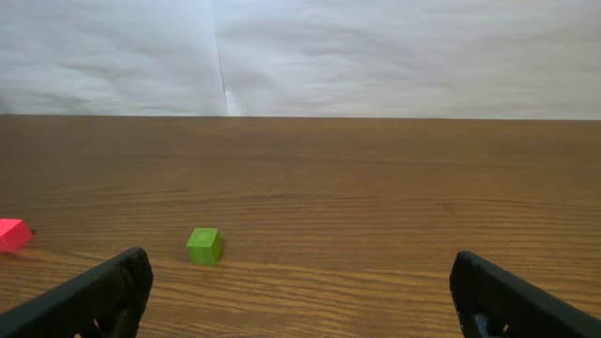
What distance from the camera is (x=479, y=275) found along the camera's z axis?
0.08 meters

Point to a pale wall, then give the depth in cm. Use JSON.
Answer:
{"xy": [394, 56], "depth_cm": 55.7}

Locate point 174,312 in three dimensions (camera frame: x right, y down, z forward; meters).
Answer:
(-0.111, 0.124, 0.271)

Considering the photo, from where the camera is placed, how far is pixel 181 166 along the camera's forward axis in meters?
0.49

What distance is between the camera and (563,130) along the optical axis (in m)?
0.55

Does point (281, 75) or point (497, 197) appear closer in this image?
point (497, 197)

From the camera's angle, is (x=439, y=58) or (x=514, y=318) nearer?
(x=514, y=318)

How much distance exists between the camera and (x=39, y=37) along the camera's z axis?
0.61m

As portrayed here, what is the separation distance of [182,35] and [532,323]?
0.65 m

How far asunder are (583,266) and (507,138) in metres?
0.29

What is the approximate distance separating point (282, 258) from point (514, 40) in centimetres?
53.3

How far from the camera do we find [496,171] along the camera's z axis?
0.44 m

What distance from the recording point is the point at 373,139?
1.793 feet

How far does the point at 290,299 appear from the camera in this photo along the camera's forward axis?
0.914 ft

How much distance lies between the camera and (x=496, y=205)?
381 millimetres

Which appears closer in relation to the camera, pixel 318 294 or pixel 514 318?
pixel 514 318

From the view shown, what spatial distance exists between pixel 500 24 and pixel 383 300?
0.50 meters

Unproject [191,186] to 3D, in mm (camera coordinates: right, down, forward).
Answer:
(-155, 20, 442)
